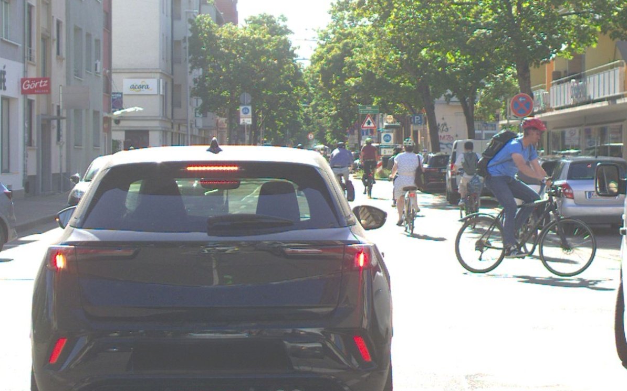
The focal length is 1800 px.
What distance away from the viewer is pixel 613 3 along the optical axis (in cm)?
4400

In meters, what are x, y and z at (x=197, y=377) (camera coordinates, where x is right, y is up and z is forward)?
(-0.54, -0.84, 8.36)

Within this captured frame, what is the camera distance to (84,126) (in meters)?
62.0

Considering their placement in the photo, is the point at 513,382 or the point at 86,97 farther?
the point at 86,97

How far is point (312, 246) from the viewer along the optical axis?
8258 millimetres

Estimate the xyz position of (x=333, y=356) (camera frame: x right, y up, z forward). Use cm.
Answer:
(9, -74, 837)

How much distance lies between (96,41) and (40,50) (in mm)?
14028

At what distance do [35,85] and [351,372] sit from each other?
43.4 m

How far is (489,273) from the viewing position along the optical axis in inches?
847

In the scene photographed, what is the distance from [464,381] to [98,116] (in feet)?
179

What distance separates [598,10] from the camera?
48444mm

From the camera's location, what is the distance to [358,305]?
27.4 ft

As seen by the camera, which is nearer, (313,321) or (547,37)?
(313,321)

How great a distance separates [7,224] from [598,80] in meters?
45.4

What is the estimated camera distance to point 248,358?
8323 millimetres

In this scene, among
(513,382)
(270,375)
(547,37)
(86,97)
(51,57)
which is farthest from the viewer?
(86,97)

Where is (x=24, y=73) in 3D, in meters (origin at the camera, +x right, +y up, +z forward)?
(-7.85, 3.29, 48.88)

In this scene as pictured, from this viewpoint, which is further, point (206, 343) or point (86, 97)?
point (86, 97)

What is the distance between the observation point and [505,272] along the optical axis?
21825 mm

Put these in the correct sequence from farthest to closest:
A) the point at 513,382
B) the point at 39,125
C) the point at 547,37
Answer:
the point at 39,125, the point at 547,37, the point at 513,382

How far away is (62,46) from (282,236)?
164 ft

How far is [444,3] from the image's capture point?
47259mm

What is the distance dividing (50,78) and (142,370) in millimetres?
43073
